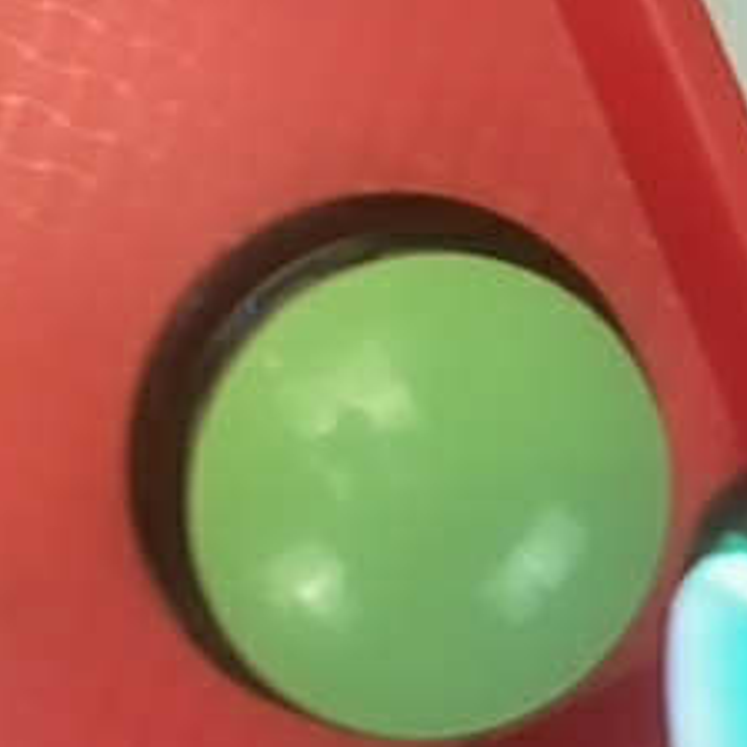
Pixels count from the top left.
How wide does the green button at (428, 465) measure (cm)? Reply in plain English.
The width across the green button at (428, 465) works out to 6.9 cm.
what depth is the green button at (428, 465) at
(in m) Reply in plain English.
The distance between the lens and the green button at (428, 465) is 0.152 m.
